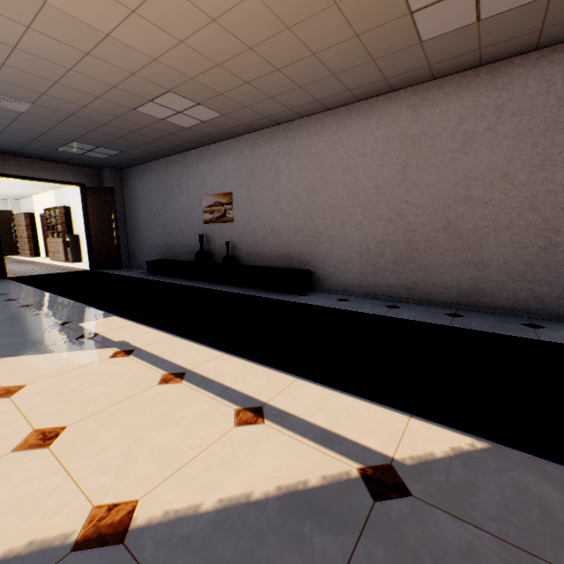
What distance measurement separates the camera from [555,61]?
9.97 feet

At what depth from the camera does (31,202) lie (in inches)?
555

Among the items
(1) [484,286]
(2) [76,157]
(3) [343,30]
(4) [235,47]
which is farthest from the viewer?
(2) [76,157]

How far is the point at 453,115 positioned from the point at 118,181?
877cm

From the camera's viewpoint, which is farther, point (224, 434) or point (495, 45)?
point (495, 45)

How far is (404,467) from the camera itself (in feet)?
4.09

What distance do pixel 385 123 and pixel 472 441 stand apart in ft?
13.6

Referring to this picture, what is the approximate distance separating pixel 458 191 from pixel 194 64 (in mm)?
3643

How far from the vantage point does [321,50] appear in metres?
3.08

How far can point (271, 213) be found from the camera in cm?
552

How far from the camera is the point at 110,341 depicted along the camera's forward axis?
2.77m

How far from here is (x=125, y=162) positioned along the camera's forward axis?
303 inches

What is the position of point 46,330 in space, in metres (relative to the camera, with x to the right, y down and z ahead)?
(-2.61, 0.53, 3.13)

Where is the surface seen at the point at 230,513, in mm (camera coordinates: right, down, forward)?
(-192, 860, 1049)

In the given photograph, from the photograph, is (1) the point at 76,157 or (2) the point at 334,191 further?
(1) the point at 76,157

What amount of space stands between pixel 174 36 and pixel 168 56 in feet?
1.23

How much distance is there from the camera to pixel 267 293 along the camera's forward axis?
504 centimetres

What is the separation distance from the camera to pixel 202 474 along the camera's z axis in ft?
4.00

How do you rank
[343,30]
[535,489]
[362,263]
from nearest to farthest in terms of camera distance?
[535,489] → [343,30] → [362,263]

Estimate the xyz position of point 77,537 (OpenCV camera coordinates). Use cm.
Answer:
(-70, 88, 97)

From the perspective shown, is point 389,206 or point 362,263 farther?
point 362,263

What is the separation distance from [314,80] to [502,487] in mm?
4320

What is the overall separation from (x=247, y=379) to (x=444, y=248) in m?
3.32
